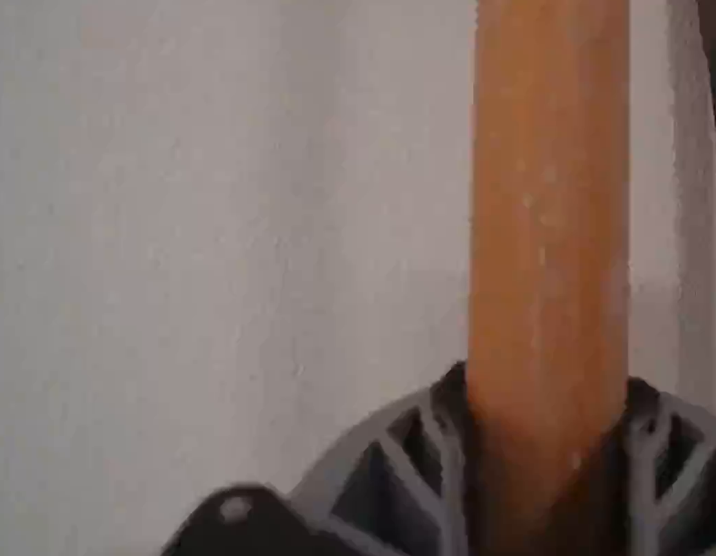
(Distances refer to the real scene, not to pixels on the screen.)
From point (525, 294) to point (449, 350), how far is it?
0.852 ft

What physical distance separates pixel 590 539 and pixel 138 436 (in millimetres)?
272

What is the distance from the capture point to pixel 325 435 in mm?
354

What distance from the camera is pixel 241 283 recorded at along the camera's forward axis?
347mm

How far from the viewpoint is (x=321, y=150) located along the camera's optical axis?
1.154ft

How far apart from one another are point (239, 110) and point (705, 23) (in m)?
0.269

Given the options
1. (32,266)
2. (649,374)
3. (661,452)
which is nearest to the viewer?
(661,452)

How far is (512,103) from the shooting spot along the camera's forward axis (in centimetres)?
10.8

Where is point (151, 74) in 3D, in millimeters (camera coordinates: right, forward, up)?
(-102, 339, 96)

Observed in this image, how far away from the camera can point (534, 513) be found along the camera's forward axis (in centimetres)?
10.9

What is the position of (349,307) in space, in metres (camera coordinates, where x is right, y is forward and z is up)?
(-0.006, 0.355, -0.015)

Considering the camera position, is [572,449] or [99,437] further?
[99,437]

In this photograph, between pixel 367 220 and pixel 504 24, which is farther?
pixel 367 220

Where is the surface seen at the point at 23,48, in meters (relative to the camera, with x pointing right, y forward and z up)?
(-0.162, 0.329, 0.105)

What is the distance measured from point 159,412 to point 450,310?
0.148 m

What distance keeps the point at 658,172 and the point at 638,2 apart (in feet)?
0.365

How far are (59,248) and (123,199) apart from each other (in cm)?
3.6

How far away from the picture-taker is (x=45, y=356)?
33.4 cm

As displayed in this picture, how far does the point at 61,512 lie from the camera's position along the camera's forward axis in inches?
13.19

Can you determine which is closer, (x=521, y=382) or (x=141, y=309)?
(x=521, y=382)

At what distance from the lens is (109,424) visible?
33.8cm

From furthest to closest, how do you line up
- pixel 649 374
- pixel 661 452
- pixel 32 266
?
pixel 649 374 > pixel 32 266 > pixel 661 452

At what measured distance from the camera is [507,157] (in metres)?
0.108
